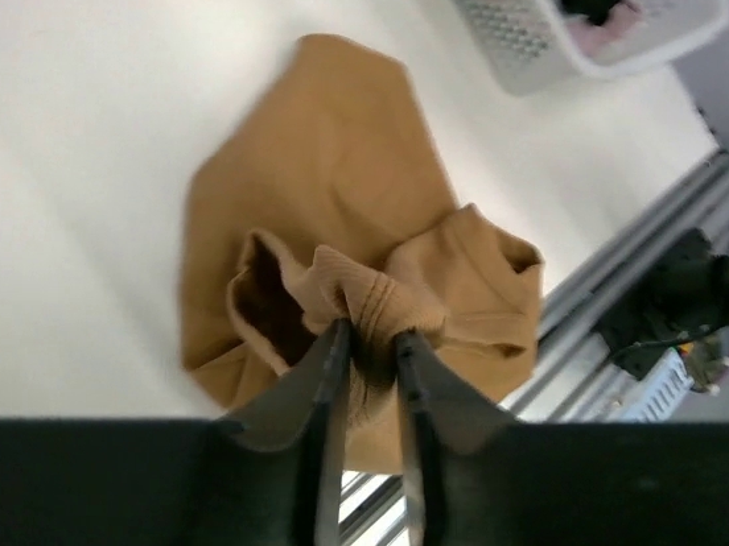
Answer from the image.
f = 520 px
Depth to the surface at (x=50, y=168), please. Round it.
32 centimeters
Tell me the distance from the viewpoint to the surface at (x=262, y=160). Round it.
35 centimeters
Depth reading at the surface at (x=526, y=83)? Round it.
46 centimeters
depth from camera for the surface at (x=620, y=326)
Round it.
47 centimeters
what is distance between the surface at (x=631, y=238) and the surface at (x=50, y=168)
Round it.
50 centimeters
Check the photo: how much farther is the surface at (x=629, y=336) than the surface at (x=169, y=56)? Round it.
11 centimeters
Give me the range from the camera to the surface at (x=631, y=238). Round it.
51 centimeters
